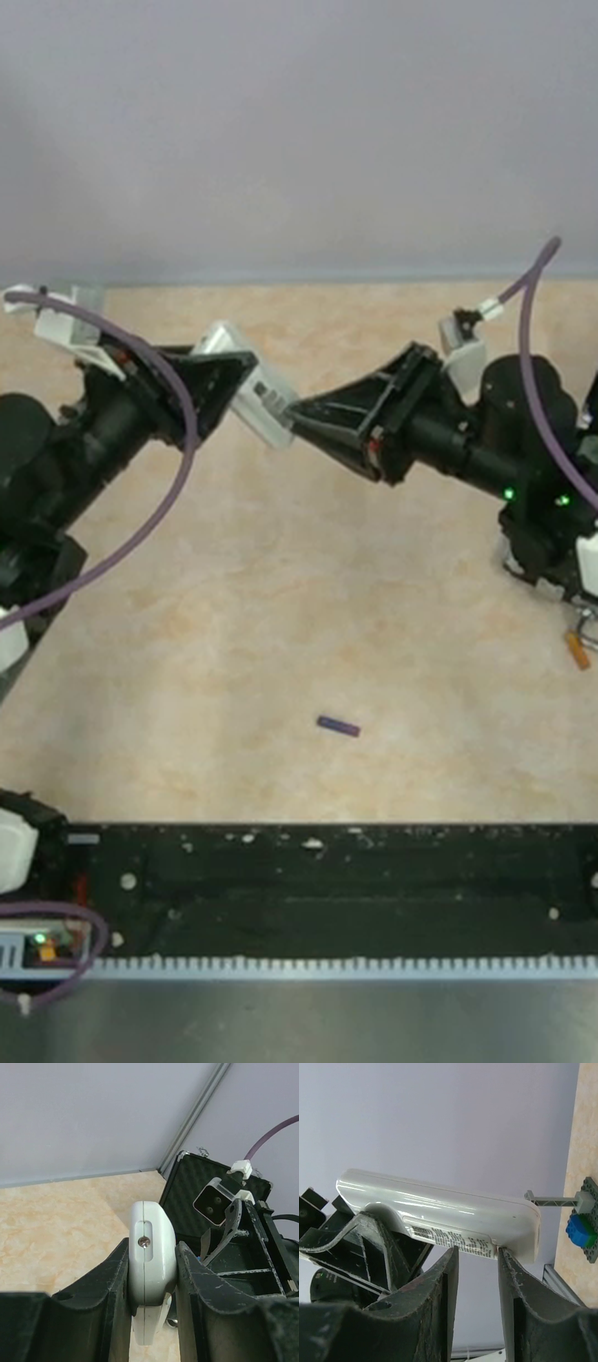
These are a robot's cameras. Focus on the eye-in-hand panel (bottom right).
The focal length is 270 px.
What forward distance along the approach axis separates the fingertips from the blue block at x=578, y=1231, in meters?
It's 0.232 m.
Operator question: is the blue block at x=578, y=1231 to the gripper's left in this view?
Nope
